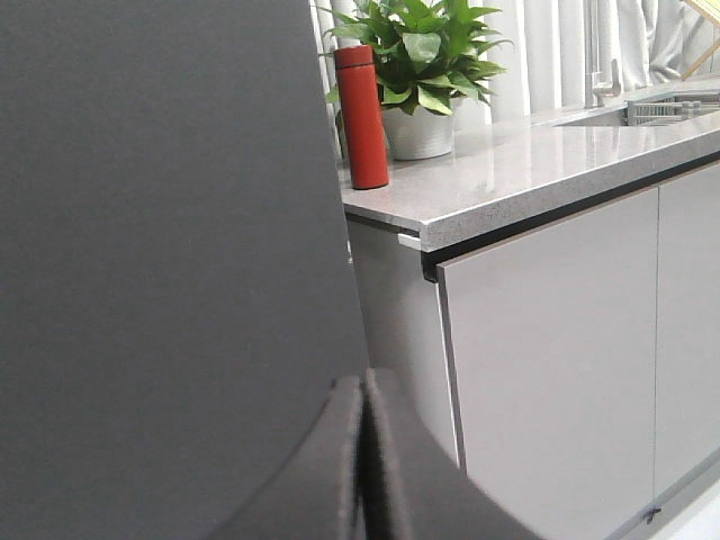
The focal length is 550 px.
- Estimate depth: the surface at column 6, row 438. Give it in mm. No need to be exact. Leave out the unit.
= 439
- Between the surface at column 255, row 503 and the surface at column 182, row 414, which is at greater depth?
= surface at column 182, row 414
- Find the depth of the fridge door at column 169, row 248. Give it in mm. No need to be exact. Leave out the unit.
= 489
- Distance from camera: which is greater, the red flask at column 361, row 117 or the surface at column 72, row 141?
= red flask at column 361, row 117
